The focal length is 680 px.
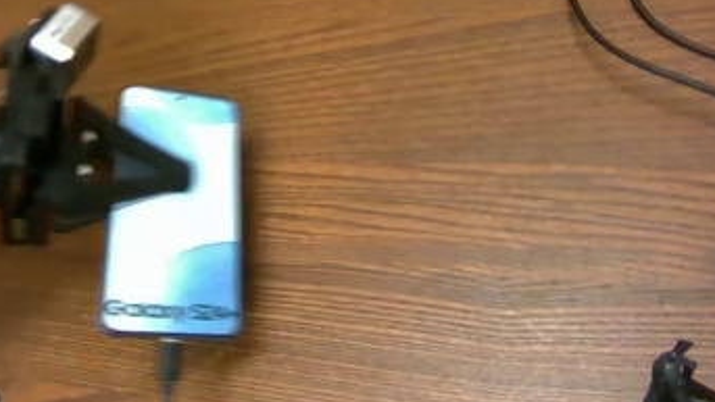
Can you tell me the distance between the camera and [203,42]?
1.752 ft

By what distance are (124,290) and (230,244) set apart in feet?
0.220

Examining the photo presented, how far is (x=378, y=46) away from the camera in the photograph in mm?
491

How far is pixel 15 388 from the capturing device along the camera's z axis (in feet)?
1.452

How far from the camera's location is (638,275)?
38.5 centimetres

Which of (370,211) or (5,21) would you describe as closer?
(370,211)

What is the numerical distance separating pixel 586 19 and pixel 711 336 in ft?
0.711

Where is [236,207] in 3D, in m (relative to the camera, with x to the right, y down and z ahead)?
(-0.073, 0.003, 0.407)

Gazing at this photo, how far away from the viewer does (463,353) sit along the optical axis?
1.277ft

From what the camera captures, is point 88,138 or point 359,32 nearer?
point 88,138

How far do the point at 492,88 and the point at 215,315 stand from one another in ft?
0.763

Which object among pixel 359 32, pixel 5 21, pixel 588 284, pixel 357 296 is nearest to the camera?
pixel 588 284

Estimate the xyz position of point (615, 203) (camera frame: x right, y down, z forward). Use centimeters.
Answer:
(15.0, 0.1, 40.5)

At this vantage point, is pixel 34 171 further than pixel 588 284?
No

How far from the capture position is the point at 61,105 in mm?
351

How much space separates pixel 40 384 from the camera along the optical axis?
1.440 feet

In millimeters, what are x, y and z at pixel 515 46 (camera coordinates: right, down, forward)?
(108, -106, 465)

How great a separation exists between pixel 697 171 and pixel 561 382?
146 mm

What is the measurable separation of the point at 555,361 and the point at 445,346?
59mm

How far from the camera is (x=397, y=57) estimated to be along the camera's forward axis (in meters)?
0.484

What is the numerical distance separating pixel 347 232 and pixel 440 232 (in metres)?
0.059

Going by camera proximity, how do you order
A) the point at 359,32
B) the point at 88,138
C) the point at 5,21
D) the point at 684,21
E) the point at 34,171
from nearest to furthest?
1. the point at 34,171
2. the point at 88,138
3. the point at 684,21
4. the point at 359,32
5. the point at 5,21

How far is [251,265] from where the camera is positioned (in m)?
0.441
